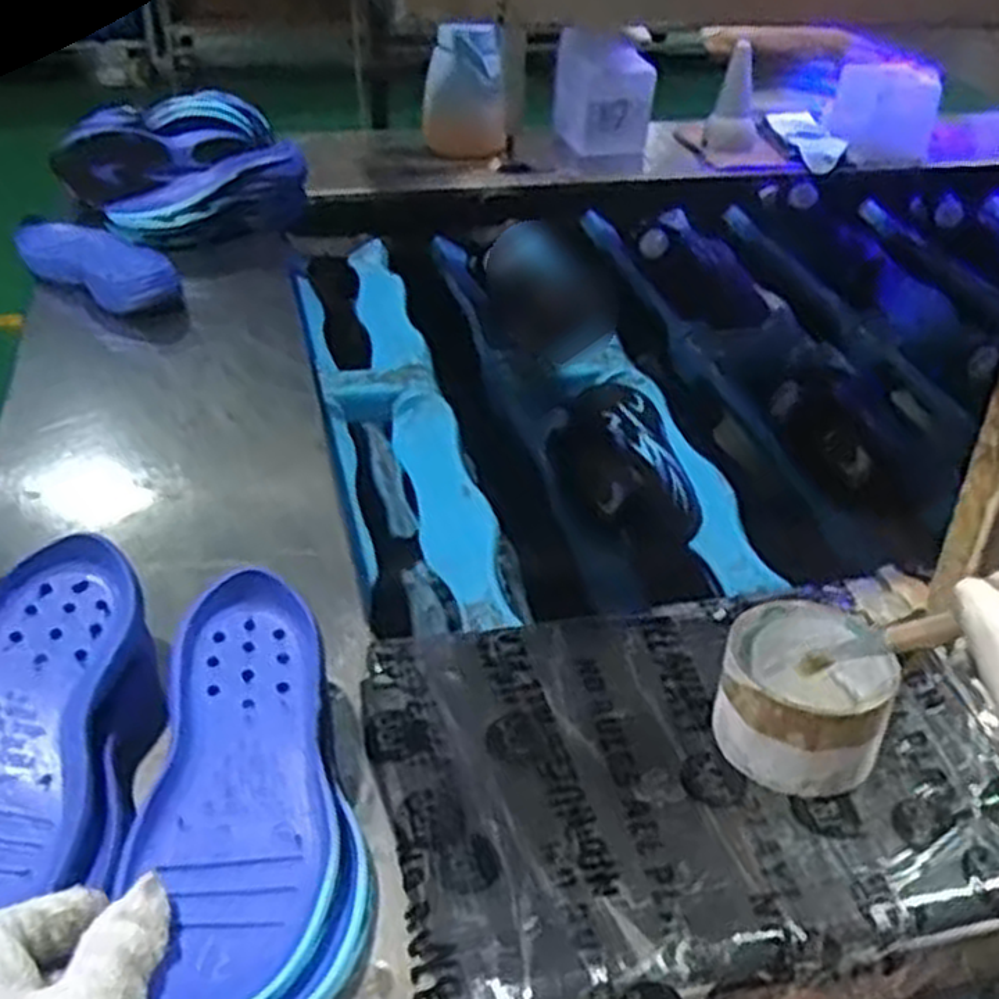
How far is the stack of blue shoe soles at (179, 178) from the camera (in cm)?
112.8
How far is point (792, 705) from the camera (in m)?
0.509
